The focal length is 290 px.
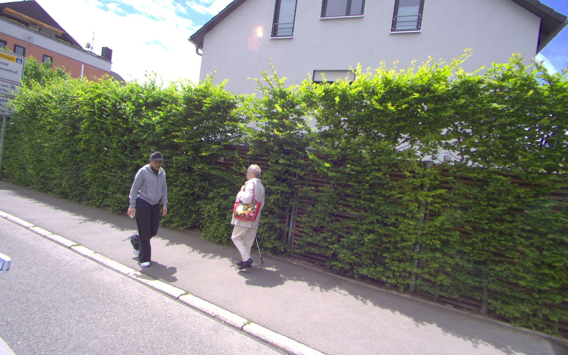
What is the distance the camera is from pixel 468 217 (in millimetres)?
3698

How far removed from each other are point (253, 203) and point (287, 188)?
1.03 metres

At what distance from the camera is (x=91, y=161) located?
308 inches

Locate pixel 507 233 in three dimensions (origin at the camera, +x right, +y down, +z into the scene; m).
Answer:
(2.70, 0.56, 3.54)

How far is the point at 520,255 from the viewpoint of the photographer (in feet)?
11.5

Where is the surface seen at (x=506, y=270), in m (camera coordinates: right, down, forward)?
(2.71, 1.00, 3.59)

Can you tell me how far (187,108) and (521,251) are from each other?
5.98 m

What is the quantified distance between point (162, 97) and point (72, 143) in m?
3.27

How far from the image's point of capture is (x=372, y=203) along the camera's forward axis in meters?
4.36

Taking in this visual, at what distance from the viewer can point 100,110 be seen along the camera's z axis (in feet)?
24.7

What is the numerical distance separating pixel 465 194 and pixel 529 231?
2.65 ft

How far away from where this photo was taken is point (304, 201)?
523 cm

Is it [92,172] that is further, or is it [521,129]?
[92,172]

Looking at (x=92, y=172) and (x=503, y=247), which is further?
(x=92, y=172)

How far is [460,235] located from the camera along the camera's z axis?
3743mm

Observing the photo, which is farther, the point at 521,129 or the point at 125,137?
the point at 125,137

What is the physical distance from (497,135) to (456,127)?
0.64 meters

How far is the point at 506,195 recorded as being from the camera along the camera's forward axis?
3529 mm

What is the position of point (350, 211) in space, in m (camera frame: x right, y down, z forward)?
(1.02, 0.39, 4.55)

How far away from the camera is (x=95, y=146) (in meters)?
7.57

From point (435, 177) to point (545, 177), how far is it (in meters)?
1.13

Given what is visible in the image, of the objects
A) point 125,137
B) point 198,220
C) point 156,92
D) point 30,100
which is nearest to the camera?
point 198,220

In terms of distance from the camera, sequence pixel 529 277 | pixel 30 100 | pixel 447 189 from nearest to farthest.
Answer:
pixel 529 277 < pixel 447 189 < pixel 30 100
